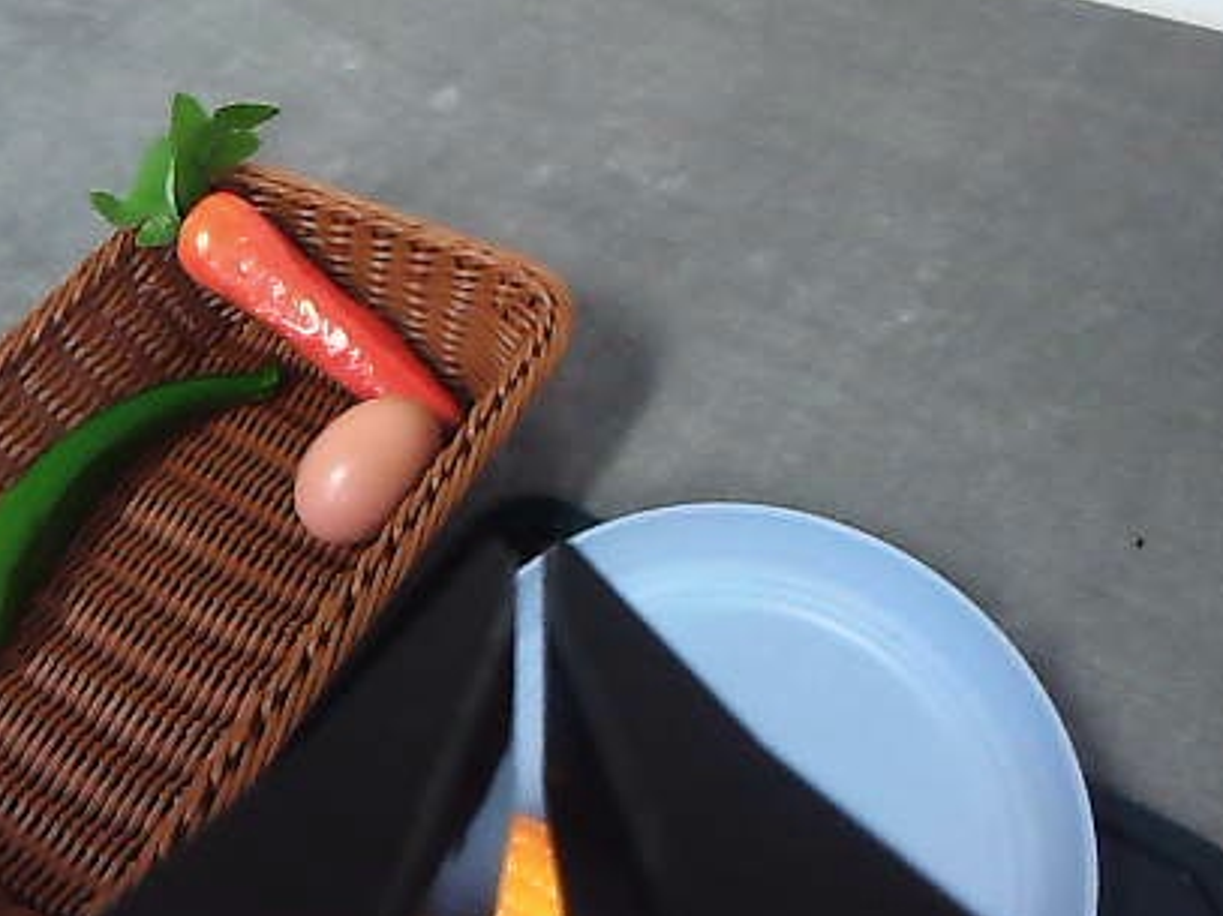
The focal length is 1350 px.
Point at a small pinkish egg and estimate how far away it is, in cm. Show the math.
Position in the image: (368, 467)
Edges: (309, 534), (413, 402)
Size in pixels = sqrt((413 - 309)**2 + (534 - 402)**2) = 168 px
True size ~ 5.8 cm
Distance from the camera = focal length * true size / size in pixels = 1350 * 5.8 / 168 = 46.6 cm
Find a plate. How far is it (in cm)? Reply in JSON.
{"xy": [830, 710], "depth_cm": 42.8}
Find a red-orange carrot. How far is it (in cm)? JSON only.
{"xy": [311, 307], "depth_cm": 52.3}
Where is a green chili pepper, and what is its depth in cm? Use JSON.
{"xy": [52, 521], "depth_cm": 49.0}
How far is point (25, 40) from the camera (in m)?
0.784
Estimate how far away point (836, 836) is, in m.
0.074
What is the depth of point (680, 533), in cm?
45.7
